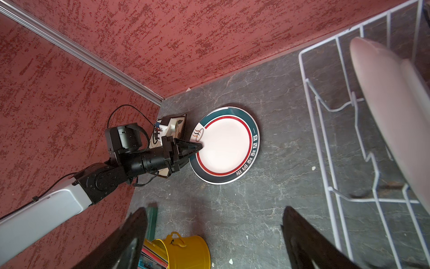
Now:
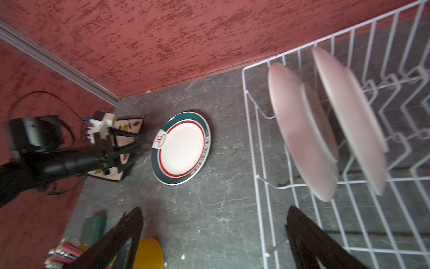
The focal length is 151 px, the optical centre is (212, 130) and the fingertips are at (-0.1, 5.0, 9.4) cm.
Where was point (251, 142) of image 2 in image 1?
[316, 140]
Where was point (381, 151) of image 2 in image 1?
out of view
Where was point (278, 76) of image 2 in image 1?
[364, 52]
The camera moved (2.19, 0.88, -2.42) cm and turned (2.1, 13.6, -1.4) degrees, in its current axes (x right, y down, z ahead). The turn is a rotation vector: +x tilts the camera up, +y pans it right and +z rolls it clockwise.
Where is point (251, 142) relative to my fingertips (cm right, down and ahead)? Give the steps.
In image 1: (316, 140)
Lens distortion: small
Without the rotation = (316, 140) rotated by (-2.1, -13.6, 1.4) degrees = (270, 146)
Shift in x = 270 − 251 = 19 px
Pixels from centre = 270 − 212 = 58 px
Depth = (focal length × move right − pixels from centre × move ahead) ÷ shift = (151 × 2.19 − 58 × (-2.42)) ÷ 19 = (330.69 − (-140.36)) ÷ 19 = 471.05 ÷ 19 = 24.8 cm
Right of the camera ≈ 6.4 cm
Down from the camera ≈ 1.8 cm
Offset = (right, down, depth) − fingertips = (6.4, 1.8, 24.8) − (-0.1, 5.0, 9.4) = (6.5, -3.2, 15.4) cm
Between the fingers? no
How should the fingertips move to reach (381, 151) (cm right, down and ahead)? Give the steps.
In image 1: out of view, so can't triangulate
Estimated depth ≈ 15.6 cm
Right of the camera ≈ 17.6 cm
Down from the camera ≈ 2.0 cm
Offset = (right, down, depth) − fingertips = (17.6, 2.0, 15.6) − (-0.1, 5.0, 9.4) = (17.7, -3.0, 6.2) cm
Between the fingers? no
